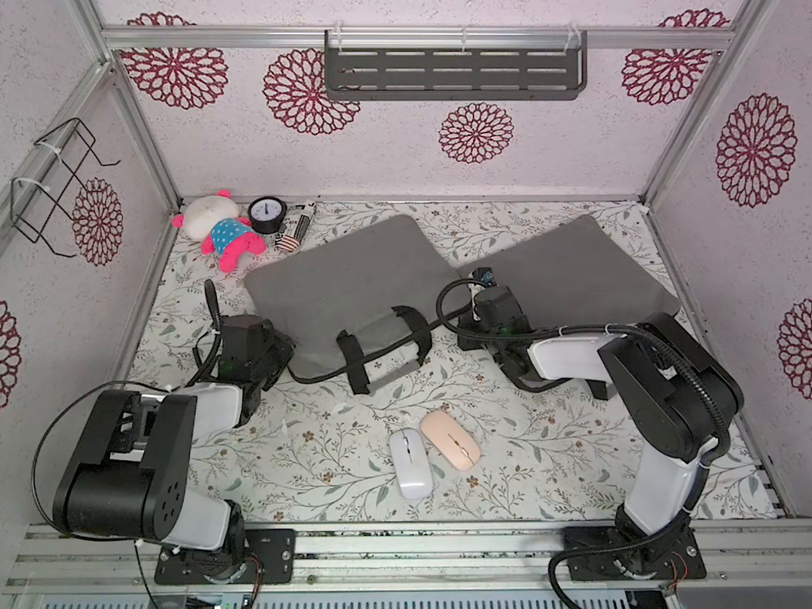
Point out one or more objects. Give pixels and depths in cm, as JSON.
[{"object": "pink computer mouse", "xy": [447, 436], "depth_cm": 85.0}, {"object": "pink white plush toy", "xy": [218, 220], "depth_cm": 110.7}, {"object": "black round gauge", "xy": [267, 215], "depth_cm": 116.9}, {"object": "small striped tool", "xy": [295, 230], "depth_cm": 113.0}, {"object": "white computer mouse", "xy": [411, 466], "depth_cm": 82.5}]
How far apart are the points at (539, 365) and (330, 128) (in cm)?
69.8
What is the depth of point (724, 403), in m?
0.51
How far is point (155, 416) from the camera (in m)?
0.51
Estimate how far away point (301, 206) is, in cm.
118.0
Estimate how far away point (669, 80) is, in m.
1.05
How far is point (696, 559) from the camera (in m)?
0.75
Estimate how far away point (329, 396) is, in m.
0.92
